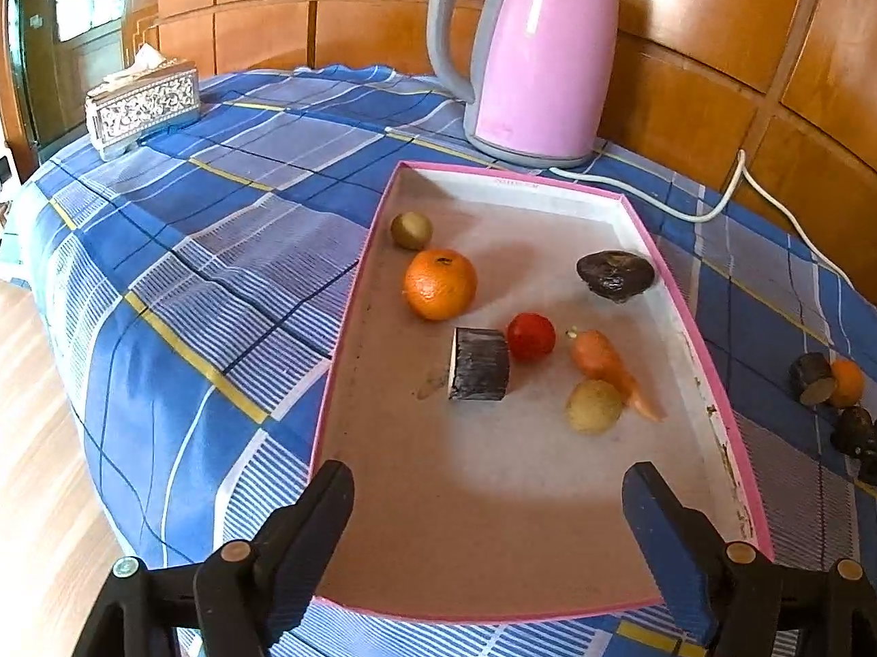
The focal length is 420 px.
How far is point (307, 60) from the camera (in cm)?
61.4
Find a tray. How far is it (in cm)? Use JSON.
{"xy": [488, 514], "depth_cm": 16.4}
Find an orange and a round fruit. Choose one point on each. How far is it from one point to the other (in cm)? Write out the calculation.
Orange: pixel (442, 280), depth ≈ 20.8 cm
Round fruit: pixel (529, 335), depth ≈ 20.8 cm
Offset in the image plane ≈ 5.2 cm
Depth offset = 20.8 − 20.8 = 0.0 cm
Distance = √(offset in the image plane² + depth offset²) = √(5.2² + 0.0²) = 5.2 cm
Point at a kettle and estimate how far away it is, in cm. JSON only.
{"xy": [533, 93], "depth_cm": 33.8}
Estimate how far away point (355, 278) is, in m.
0.200
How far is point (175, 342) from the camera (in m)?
0.191
